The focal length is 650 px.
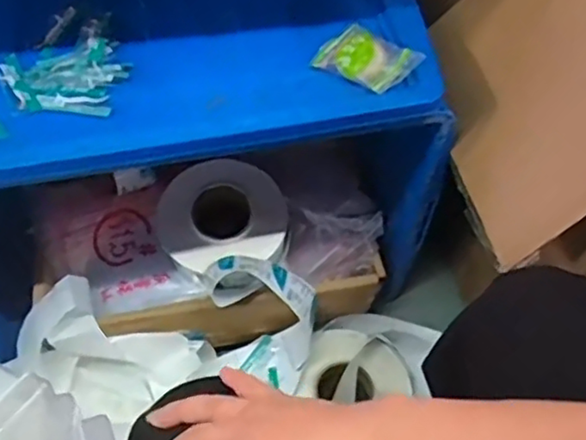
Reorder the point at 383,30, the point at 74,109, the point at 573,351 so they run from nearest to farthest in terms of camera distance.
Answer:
the point at 573,351 → the point at 74,109 → the point at 383,30

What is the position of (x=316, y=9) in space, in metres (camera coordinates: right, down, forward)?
(0.028, -0.251, 0.799)

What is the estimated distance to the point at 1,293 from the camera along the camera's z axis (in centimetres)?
92.6

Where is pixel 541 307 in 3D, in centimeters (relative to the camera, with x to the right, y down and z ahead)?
(21.7, 7.7, 56.1)

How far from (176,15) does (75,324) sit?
1.357ft

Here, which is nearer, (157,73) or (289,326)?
(157,73)

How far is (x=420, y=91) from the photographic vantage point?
681 millimetres

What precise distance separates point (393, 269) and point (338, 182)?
0.578ft

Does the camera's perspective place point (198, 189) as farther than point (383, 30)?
Yes

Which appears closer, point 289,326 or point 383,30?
point 383,30

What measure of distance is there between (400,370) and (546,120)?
0.422 metres

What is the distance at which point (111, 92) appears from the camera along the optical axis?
679 mm

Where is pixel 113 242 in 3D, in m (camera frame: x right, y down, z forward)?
(-0.263, 0.033, 0.949)

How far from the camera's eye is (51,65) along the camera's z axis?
2.257ft

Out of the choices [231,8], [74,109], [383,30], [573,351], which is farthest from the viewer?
[231,8]

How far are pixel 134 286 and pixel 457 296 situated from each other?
0.489m

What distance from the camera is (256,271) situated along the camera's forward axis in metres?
0.809

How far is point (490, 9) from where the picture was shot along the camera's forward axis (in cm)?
70.1

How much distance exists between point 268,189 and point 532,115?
1.281 feet

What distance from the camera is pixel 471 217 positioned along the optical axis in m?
0.717

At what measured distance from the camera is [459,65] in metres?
0.747

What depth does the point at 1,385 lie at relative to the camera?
0.823 metres

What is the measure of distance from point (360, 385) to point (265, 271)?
0.755ft
